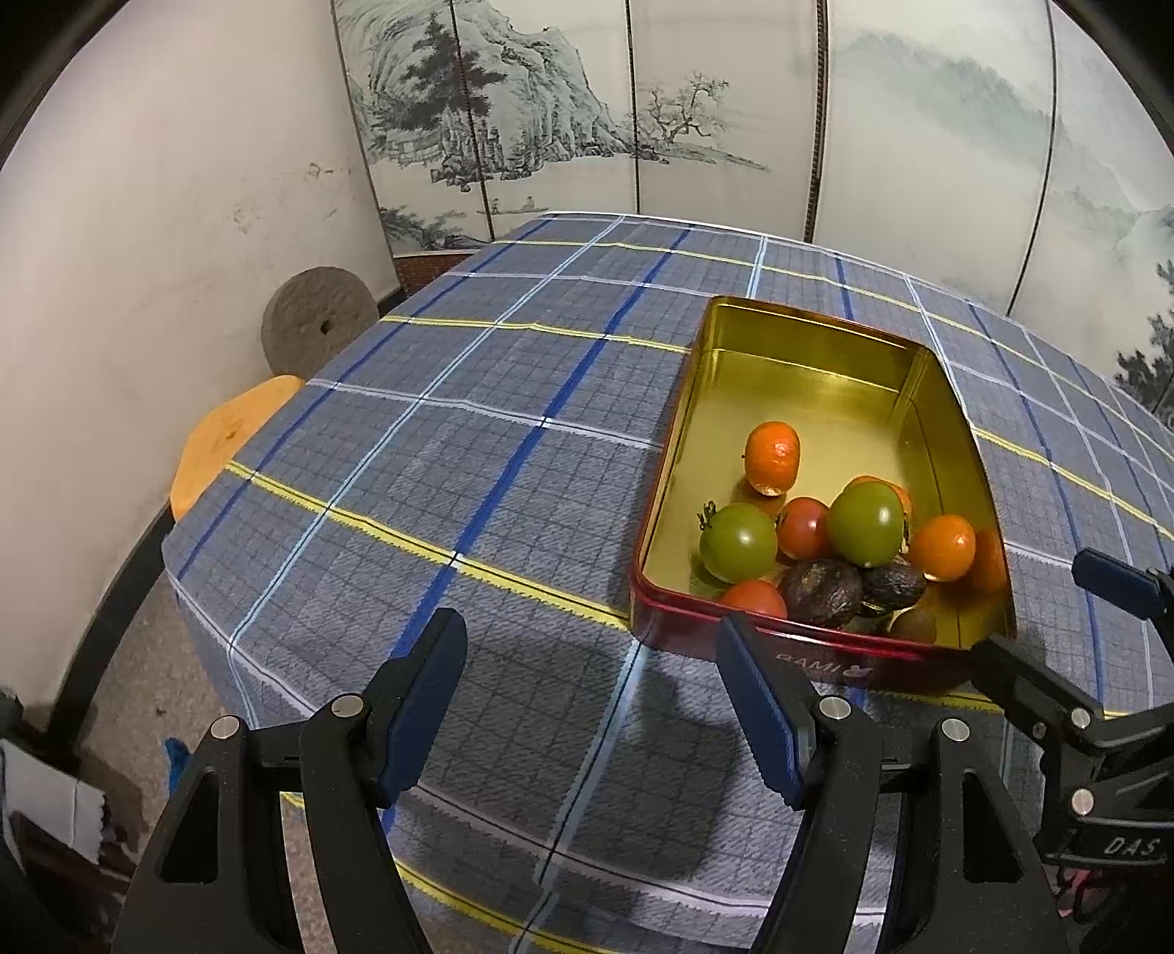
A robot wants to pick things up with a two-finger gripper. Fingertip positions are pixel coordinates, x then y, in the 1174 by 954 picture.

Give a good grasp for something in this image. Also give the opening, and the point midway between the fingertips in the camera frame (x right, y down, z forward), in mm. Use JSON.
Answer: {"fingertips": [[721, 461], [810, 492]], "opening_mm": 53, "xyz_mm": [97, -11, 232]}

